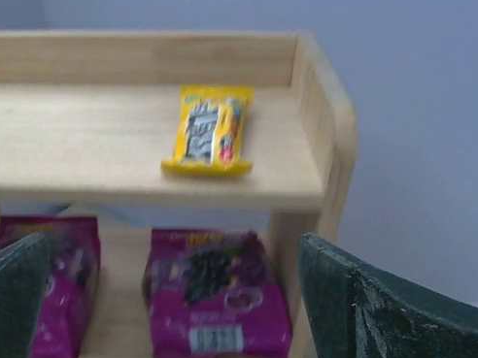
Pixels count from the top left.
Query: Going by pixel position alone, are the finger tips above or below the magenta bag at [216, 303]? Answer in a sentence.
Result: The finger tips appear above the magenta bag at [216, 303] in the 2D image.
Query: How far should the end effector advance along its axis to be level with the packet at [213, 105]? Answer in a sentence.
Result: The axial distance from the jaws to the packet at [213, 105] is 19.9 cm.
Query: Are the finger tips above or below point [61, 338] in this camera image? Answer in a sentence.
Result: The finger tips appear above point [61, 338] in the camera image.
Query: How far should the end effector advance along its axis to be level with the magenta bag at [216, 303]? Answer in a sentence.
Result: The axial distance from the jaws to the magenta bag at [216, 303] is 9.2 cm.
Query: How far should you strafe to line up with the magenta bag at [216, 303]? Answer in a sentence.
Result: The sideways correction needed to align the end effector with the magenta bag at [216, 303] is 3.9 cm right.
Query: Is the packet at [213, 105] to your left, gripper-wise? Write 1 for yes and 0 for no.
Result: 0
